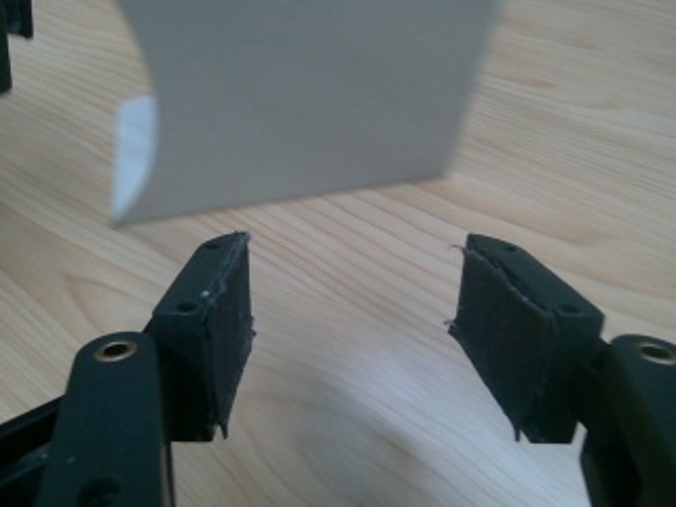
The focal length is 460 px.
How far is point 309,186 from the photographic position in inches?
7.20

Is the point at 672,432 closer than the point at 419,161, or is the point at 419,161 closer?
the point at 672,432

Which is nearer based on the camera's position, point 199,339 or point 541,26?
point 199,339

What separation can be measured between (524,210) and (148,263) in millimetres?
146

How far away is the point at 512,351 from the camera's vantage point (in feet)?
0.273

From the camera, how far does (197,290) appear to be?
0.251 feet

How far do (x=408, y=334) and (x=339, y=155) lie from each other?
0.238 feet

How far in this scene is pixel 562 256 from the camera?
173mm

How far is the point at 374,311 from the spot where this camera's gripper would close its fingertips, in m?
0.043

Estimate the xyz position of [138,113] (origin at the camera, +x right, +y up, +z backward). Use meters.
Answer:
(-0.096, 0.068, -0.217)

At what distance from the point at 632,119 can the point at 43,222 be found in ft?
0.889

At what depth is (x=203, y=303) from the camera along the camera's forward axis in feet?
0.238

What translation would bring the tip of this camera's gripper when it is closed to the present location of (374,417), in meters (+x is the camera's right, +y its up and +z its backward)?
(0.007, -0.040, -0.019)

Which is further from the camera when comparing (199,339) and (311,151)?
(311,151)

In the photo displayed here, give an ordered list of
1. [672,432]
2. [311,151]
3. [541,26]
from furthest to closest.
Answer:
[541,26] > [311,151] > [672,432]

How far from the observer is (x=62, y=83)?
0.754 feet

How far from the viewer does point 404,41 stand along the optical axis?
5.86 inches

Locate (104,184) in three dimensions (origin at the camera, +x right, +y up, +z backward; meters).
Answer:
(-0.096, 0.028, -0.185)

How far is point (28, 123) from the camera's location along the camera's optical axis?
208mm

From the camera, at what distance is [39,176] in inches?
7.33

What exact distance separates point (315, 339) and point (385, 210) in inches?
2.50

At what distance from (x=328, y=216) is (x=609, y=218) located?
112mm

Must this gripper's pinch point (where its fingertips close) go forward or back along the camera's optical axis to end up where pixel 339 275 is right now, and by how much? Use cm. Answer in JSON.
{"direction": "forward", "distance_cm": 4.9}

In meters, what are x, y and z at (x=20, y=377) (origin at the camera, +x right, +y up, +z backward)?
(-0.095, -0.037, -0.132)

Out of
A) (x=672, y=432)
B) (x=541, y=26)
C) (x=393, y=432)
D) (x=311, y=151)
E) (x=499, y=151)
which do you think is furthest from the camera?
(x=541, y=26)

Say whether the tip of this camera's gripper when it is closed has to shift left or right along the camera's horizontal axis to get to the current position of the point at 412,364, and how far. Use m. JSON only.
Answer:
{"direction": "right", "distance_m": 0.019}

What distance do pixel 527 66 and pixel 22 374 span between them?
0.275 metres
